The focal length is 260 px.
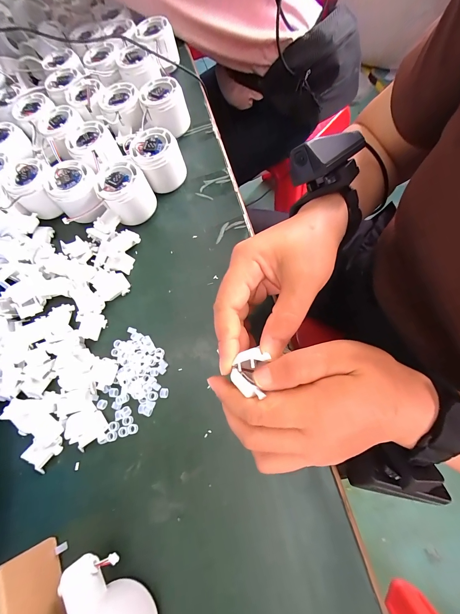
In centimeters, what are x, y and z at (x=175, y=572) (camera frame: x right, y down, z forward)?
(-4.3, 20.9, 20.9)

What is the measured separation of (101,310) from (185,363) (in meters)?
0.114

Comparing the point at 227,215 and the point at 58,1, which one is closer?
the point at 227,215

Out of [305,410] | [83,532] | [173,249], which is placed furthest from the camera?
[173,249]

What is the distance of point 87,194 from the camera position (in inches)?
12.22

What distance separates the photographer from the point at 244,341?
20.2cm

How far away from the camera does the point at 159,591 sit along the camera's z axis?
206 millimetres

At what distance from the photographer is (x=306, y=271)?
0.591ft

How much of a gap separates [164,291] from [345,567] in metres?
0.281

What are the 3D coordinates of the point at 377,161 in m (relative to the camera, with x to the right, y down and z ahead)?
(0.151, -0.149, 0.270)

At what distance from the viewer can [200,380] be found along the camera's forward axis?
0.260 metres

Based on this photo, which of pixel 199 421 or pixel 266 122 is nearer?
pixel 199 421

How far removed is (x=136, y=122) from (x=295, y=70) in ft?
1.206

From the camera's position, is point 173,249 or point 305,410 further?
point 173,249

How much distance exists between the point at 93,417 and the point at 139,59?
48.9cm

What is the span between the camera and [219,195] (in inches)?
13.18

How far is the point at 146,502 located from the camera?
0.754ft

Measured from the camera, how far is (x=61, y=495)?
9.50 inches

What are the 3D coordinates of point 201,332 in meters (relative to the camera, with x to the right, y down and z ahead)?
(-0.030, 0.026, 0.277)

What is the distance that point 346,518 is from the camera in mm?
203

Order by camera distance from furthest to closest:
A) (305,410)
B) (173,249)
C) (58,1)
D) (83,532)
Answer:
1. (58,1)
2. (173,249)
3. (83,532)
4. (305,410)

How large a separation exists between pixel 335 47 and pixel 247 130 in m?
0.215

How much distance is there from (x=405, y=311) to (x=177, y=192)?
12.11 inches
